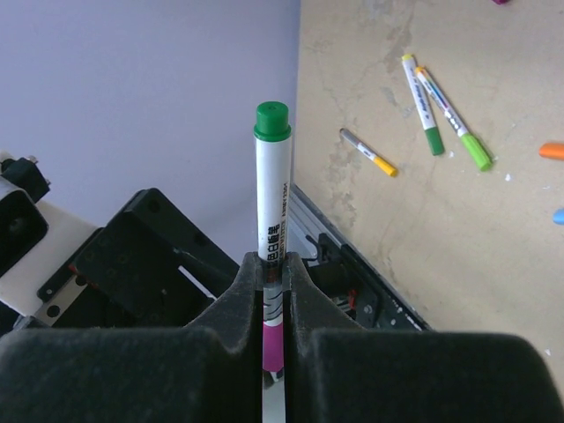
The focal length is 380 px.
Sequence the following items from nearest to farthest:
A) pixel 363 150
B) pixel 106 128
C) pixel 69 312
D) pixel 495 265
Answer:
pixel 69 312 < pixel 495 265 < pixel 363 150 < pixel 106 128

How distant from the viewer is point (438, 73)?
0.412 m

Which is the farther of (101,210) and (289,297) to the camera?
(101,210)

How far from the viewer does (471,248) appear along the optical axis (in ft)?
1.344

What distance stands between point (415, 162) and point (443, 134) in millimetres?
58

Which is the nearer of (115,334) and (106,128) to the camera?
(115,334)

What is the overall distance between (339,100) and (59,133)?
19.13 inches

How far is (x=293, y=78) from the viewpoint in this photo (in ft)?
2.507

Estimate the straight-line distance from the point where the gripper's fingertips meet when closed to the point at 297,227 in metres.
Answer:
0.720

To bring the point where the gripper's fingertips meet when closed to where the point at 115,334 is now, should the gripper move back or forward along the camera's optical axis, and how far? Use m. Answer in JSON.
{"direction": "back", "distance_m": 0.115}

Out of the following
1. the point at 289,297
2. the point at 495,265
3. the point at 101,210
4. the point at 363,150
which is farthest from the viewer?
the point at 101,210

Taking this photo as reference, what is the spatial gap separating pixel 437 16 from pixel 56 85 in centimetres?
58.2

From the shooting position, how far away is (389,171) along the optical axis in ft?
1.661

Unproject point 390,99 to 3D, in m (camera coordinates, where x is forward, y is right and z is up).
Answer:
(0.493, 0.140, 0.145)

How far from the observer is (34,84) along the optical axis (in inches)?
24.08

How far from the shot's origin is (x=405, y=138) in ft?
1.572

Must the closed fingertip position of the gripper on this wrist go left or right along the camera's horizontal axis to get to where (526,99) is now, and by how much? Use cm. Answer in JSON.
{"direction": "right", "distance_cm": 21.2}

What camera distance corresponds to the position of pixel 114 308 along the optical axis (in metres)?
0.215

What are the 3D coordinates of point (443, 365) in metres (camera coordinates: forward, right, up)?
(0.033, 0.014, -0.013)

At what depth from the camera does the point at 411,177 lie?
0.480 m

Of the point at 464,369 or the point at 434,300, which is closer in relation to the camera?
the point at 464,369

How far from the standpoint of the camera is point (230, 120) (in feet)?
2.503

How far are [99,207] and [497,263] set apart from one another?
68.9 centimetres

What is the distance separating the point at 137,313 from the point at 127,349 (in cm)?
19.8

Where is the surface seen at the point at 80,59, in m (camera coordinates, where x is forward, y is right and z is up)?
(0.620, -0.331, 0.250)

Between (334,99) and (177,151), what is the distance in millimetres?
325

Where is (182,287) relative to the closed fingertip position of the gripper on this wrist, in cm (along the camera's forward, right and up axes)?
(8.5, -5.8, -2.9)
